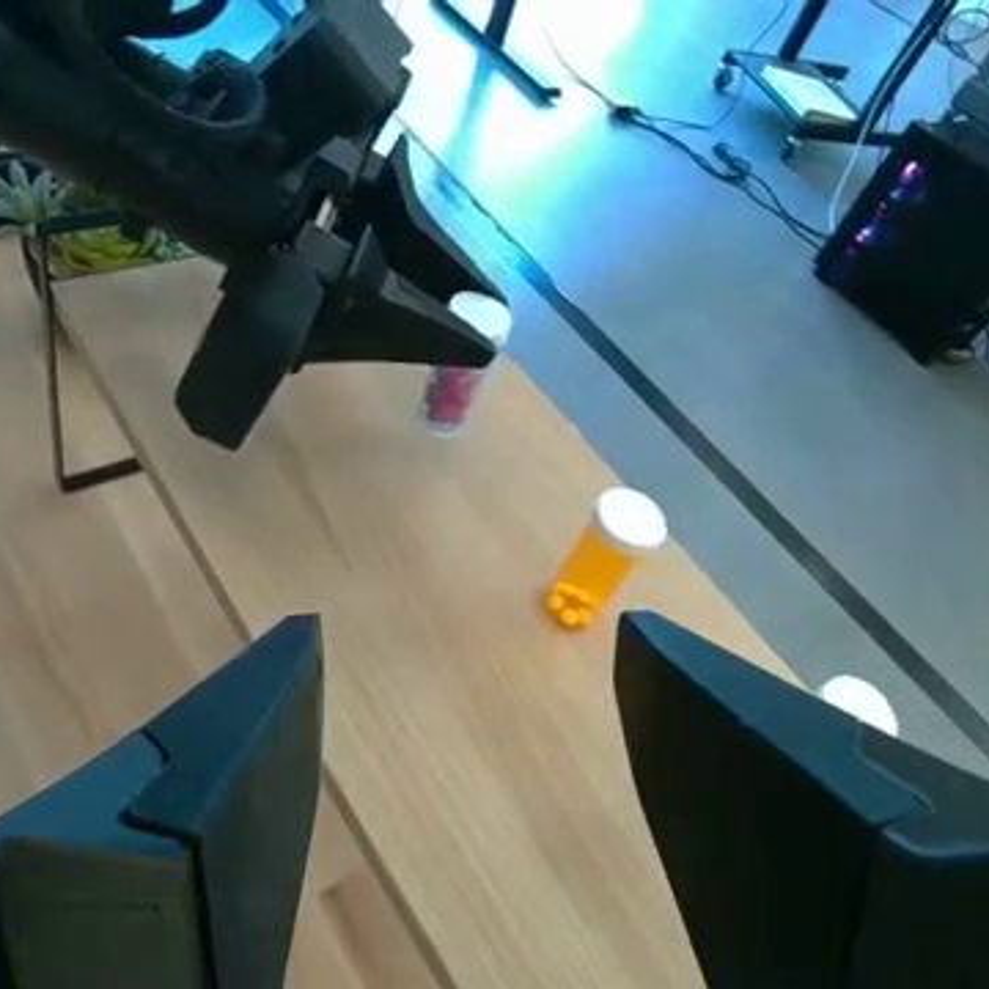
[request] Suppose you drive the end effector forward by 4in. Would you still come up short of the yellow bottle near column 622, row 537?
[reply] yep
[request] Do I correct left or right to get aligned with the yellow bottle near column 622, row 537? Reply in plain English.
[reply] In the photo, the yellow bottle near column 622, row 537 is found to the right of the gripper.
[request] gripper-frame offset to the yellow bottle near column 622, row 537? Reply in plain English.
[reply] Measured from the fingertips in gripper coordinates, the yellow bottle near column 622, row 537 lies 2.7in to the right, 2.7in down and 7.8in forward.
